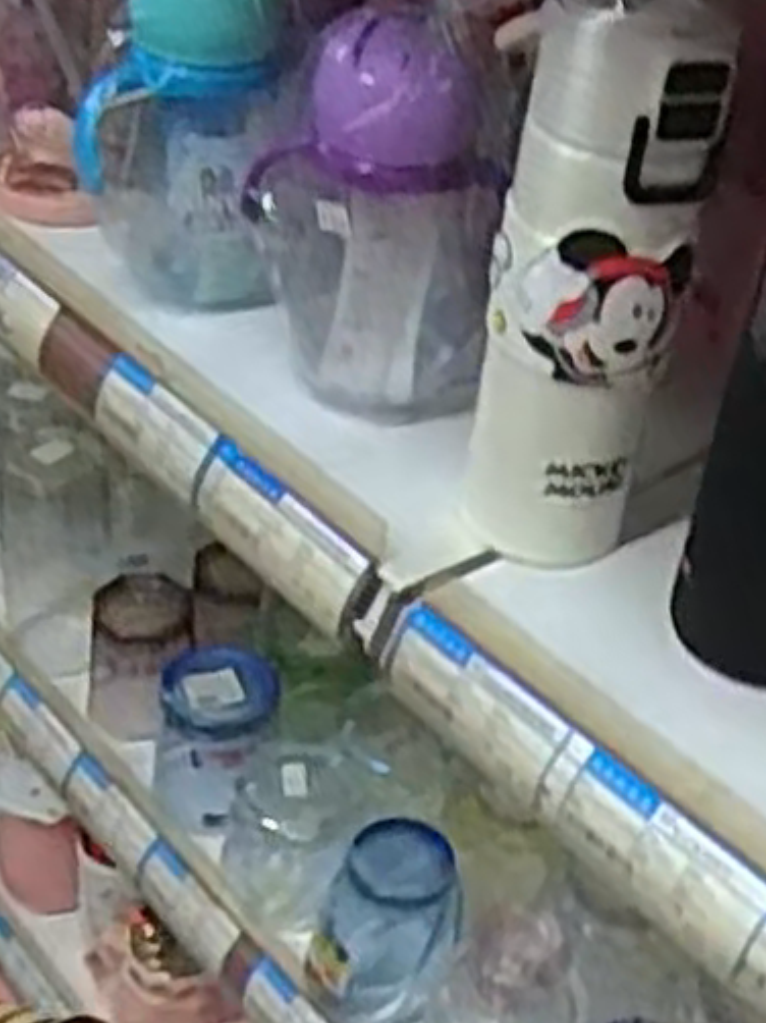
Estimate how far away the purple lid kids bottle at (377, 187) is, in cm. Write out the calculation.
Edge pixels: (419, 3), (358, 415)
Real size ≈ 17.6 cm
Size in pixels = sqrt((419 - 358)^2 + (415 - 3)^2) = 416 px
Focal length ≈ 1510 px
Distance from the camera = focal length * real size / size in pixels = 1510 * 17.6 / 416 = 63.9 cm
